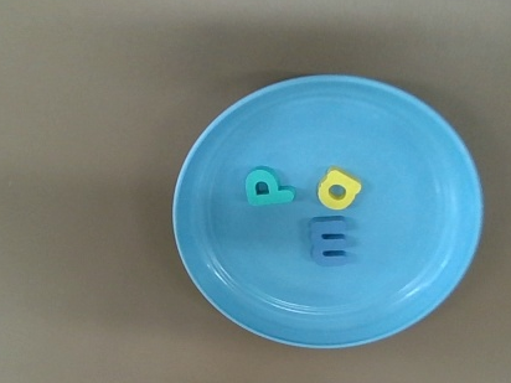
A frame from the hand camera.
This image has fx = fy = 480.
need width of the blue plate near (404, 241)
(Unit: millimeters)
About 195 mm, judging by the image.

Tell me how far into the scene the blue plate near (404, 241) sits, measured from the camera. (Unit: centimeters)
About 33.2 cm from the camera.

